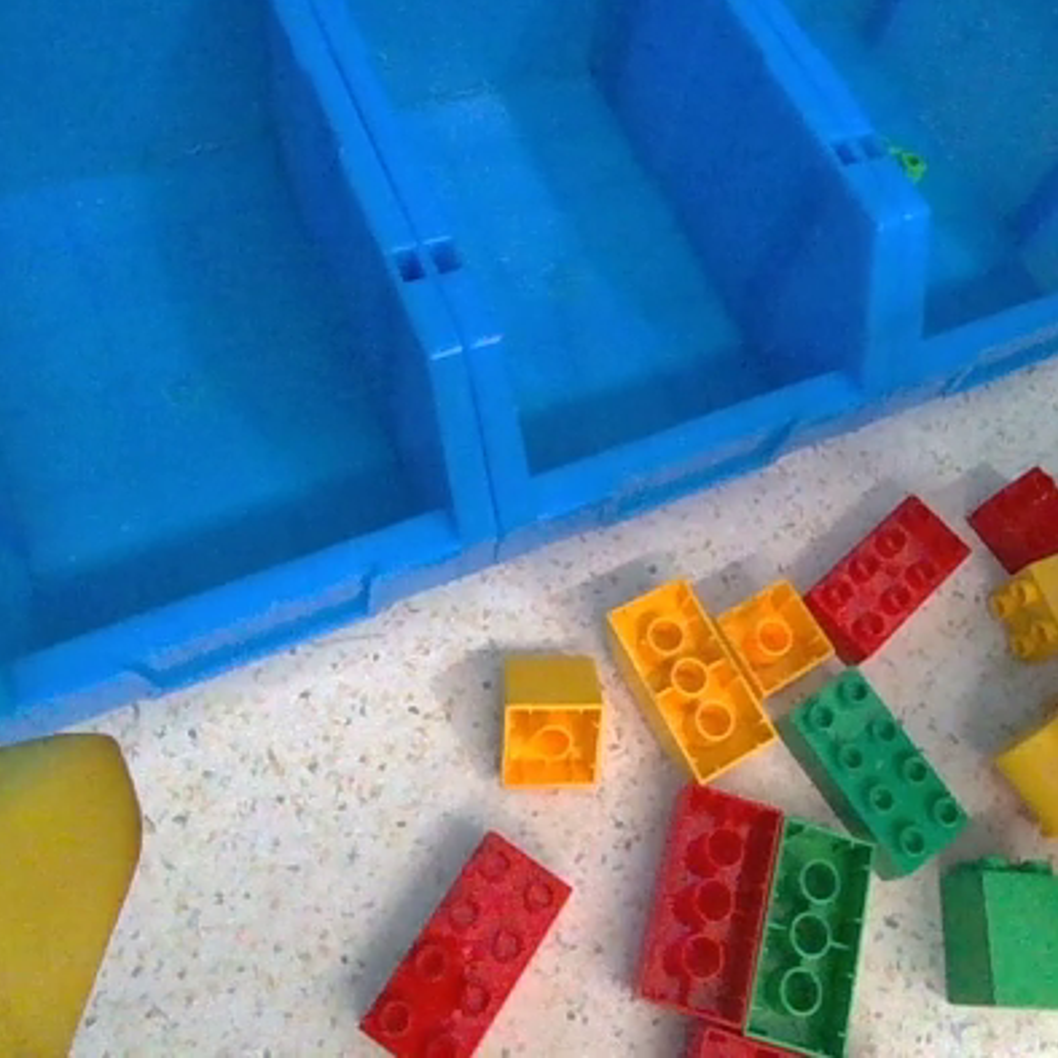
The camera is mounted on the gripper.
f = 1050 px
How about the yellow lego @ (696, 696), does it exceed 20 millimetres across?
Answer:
yes
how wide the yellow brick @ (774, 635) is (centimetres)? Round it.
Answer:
3
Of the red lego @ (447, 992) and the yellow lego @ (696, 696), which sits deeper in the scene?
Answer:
yellow lego
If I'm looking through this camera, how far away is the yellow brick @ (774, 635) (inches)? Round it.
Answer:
15
